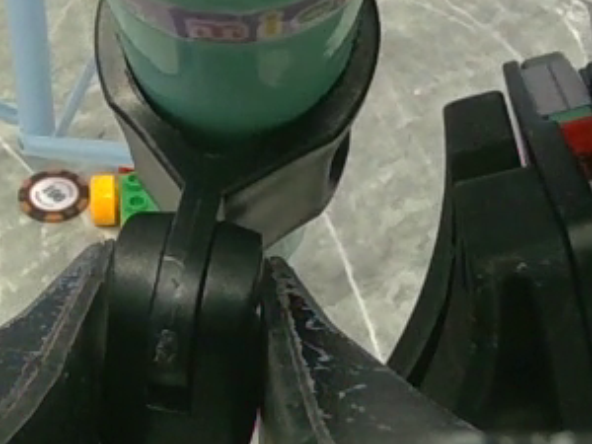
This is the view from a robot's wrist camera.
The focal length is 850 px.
How far off is the point at x=346, y=216 from whoever took this picture in cm? Number only.
49.4

How far off is the point at x=551, y=281 from whoever took this picture in cm? Number only.
11.8

How far off is the point at x=123, y=271 from whoever took this picture in cm? Number only.
11.0

How far off is the point at x=247, y=58 from whoever took this picture in cm? Number only.
9.4

How far off is the point at x=127, y=310 from whoever took this picture in cm? Number only.
10.9

How far off is the point at x=328, y=381 from whoever took this picture in cm? Number only.
9.1

Depth reading at the point at x=190, y=366 in cm? Number only.
10.8

How far is the point at x=346, y=216 from the point at x=551, y=281 in cm? Number only.
37.6

